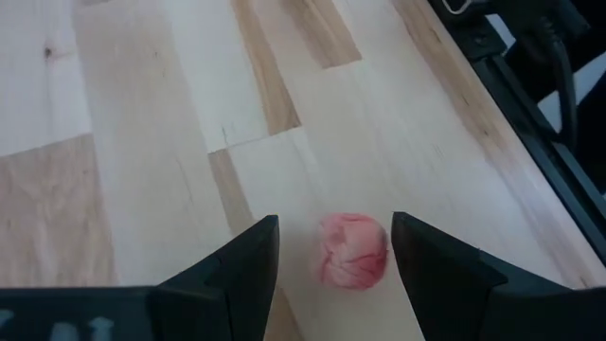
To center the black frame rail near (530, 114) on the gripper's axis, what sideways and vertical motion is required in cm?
10.2cm right and 3.2cm up in the end effector's frame.

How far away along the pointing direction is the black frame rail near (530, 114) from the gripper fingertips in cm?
5.6cm ahead.

